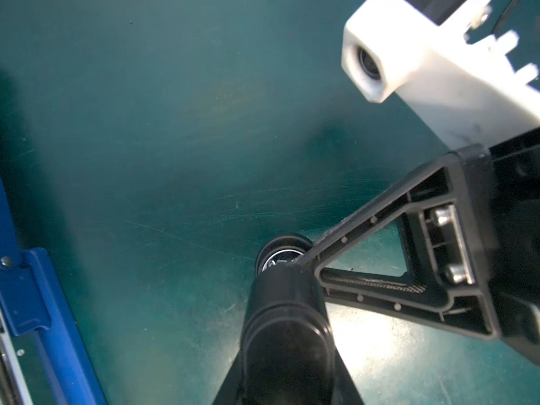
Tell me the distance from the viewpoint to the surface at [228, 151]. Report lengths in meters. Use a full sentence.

The camera is separated from the surface at [228, 151] by 0.171 meters.

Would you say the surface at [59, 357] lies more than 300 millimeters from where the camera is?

Nope

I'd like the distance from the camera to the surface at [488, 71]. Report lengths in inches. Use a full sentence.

The distance from the camera to the surface at [488, 71] is 3.1 inches.

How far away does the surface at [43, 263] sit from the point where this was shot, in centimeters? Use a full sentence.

From the lens, the surface at [43, 263] is about 16.0 centimeters away.

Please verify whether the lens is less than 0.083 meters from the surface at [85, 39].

Nope

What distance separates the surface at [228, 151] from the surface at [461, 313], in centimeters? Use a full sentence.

The distance from the surface at [228, 151] to the surface at [461, 313] is 15.7 centimeters.

